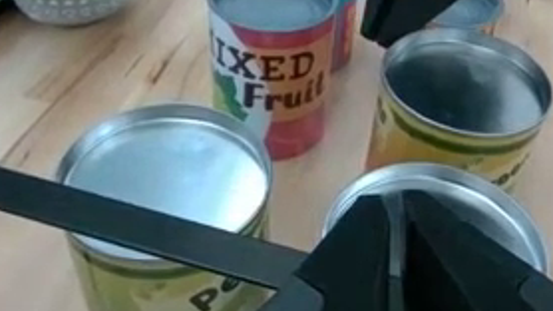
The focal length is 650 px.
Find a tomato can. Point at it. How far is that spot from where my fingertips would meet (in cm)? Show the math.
Where the fingertips would meet: at (390, 221), depth ≈ 11.0 cm
Tomato can: at (464, 98), depth ≈ 25.3 cm
Forward = object depth - fingertip depth = 25.3 - 11.0 = 14.3 cm
Right of the fingertips ≈ 4.2 cm
Down from the fingertips ≈ -2.3 cm
Straight-line distance = √(forward² + right² + down²) = √(14.3² + 4.2² + (-2.3)²) = 15.1 cm
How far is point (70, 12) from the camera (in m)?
0.480
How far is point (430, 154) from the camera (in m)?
0.240
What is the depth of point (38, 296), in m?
0.328
